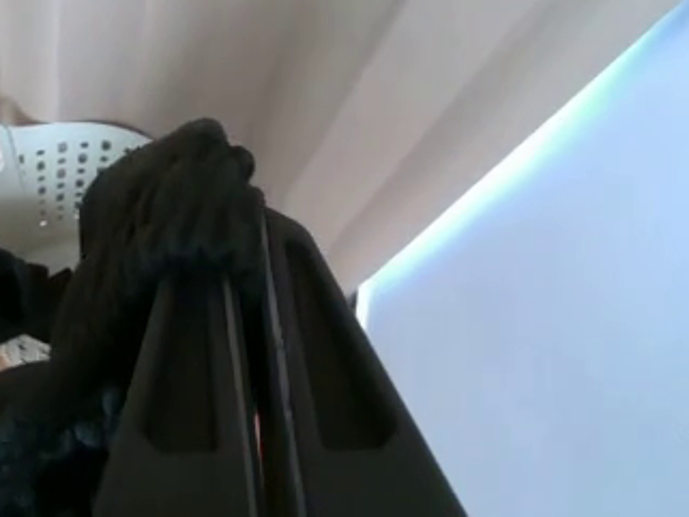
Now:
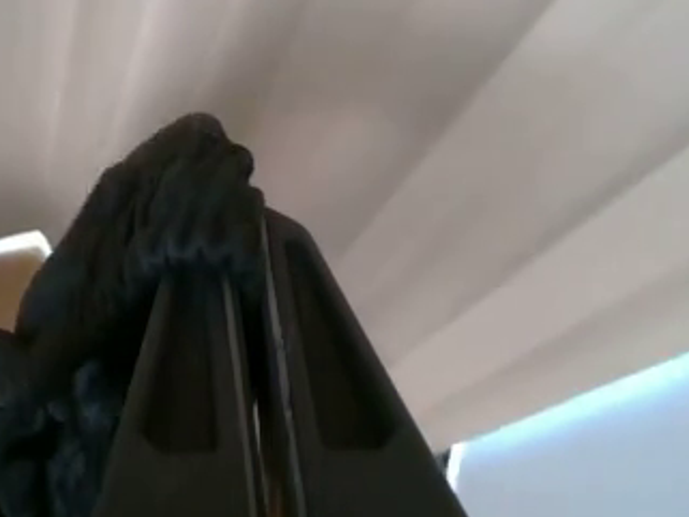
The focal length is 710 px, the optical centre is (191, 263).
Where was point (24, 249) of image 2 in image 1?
out of view
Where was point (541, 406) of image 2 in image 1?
[425, 223]
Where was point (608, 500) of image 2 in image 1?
[489, 295]
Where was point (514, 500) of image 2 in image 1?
[414, 323]
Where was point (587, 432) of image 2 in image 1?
[467, 237]
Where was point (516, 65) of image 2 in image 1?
out of view
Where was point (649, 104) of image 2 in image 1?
out of view
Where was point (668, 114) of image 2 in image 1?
out of view
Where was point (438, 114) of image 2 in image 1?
out of view
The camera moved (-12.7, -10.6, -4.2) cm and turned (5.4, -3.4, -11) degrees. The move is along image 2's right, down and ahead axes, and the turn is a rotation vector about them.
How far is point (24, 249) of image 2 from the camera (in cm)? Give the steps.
In image 1: out of view, so can't triangulate
Estimated depth ≈ 141.8 cm
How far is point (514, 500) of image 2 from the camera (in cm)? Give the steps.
In image 1: (414, 323)
Lens distortion: small
Without the rotation = (414, 323) rotated by (-5.4, 3.4, 11) degrees = (442, 440)
Disparity in x = 442 - 514 = -72 px
Pixels from centre = 442 - 191 = 251 px
Depth = (focal length × move right - pixels from centre × move ahead) / disparity = (710 × (-12.7) - 251 × (-4.2)) / (-72) = (-9017 - (-1054.2)) / (-72) = -7962.8 / (-72) = 110.6 cm
